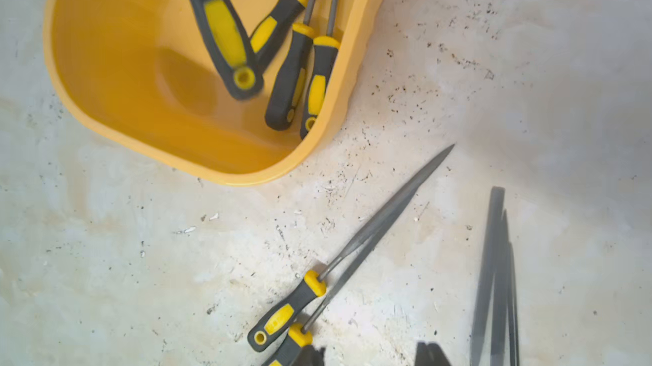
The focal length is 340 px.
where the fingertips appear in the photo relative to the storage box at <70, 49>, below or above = below
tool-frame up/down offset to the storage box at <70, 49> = up: 5 cm
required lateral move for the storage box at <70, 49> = left
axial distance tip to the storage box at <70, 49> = 13 cm
